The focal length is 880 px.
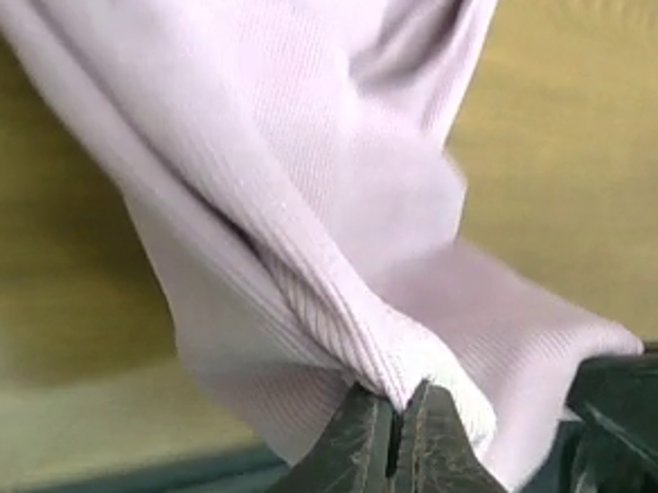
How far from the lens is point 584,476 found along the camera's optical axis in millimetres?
439

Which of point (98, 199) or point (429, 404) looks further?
point (98, 199)

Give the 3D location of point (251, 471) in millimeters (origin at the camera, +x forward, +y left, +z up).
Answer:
(301, 26, -77)

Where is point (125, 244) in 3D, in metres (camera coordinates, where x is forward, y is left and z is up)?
(0.260, 0.057, 0.000)

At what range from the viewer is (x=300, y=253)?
0.482 ft

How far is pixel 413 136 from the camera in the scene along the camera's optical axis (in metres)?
0.308

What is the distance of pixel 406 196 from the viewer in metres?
0.296

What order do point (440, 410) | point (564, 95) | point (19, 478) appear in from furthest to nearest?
point (564, 95)
point (19, 478)
point (440, 410)

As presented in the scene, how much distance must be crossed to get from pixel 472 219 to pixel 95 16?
18.9 centimetres

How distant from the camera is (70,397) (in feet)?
0.837

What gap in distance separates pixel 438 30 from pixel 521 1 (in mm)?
59

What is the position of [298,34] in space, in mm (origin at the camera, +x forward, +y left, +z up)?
(277, 8, 64)

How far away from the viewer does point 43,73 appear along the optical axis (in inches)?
8.29

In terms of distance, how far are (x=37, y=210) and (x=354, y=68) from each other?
0.113 meters

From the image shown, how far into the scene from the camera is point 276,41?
268 mm

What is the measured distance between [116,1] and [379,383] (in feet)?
0.404

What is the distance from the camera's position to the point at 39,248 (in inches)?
9.61

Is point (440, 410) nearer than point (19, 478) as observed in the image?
Yes

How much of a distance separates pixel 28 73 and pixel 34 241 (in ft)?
0.159

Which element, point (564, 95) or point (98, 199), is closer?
point (98, 199)

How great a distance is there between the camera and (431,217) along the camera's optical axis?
30.2 centimetres

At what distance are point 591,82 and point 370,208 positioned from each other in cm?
17.6

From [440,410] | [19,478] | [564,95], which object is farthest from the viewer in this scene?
[564,95]
